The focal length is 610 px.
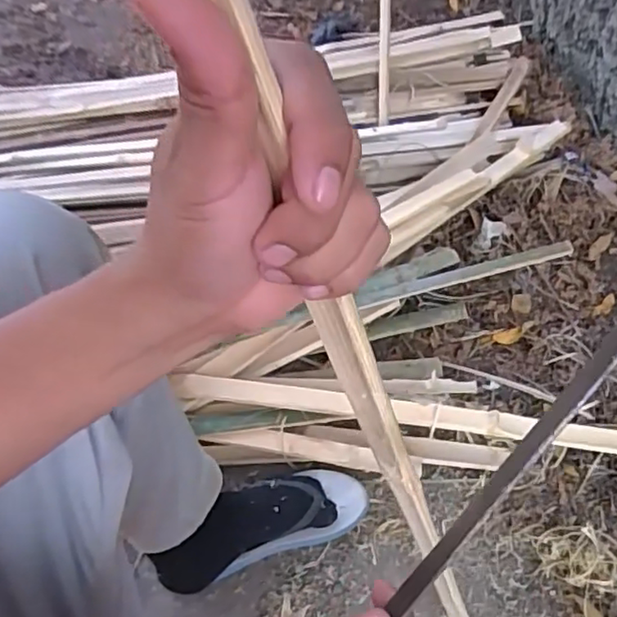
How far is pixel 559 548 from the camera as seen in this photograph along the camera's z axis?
0.66 meters

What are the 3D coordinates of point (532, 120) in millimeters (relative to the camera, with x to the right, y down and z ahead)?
(394, -316, 1093)

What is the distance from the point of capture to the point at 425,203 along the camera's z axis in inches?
35.85

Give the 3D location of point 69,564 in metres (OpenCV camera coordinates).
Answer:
(-0.145, 0.162, 0.394)

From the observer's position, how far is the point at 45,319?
0.963ft

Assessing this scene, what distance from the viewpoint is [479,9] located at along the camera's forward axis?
4.099 feet

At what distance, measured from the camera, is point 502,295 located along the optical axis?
89.1cm

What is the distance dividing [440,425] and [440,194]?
348 mm

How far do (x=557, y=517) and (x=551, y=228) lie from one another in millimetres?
441

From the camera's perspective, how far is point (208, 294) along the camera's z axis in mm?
249

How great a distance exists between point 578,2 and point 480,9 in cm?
21.8

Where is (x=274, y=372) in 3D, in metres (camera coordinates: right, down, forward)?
(-0.041, 0.097, 0.891)

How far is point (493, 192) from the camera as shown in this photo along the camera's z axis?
3.189ft

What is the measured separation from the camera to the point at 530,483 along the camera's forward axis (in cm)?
74.2

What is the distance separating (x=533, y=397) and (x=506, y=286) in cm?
17.9

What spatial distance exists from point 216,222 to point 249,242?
1.5cm

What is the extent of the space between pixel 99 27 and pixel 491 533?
1.37 m

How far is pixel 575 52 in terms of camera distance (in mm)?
1110
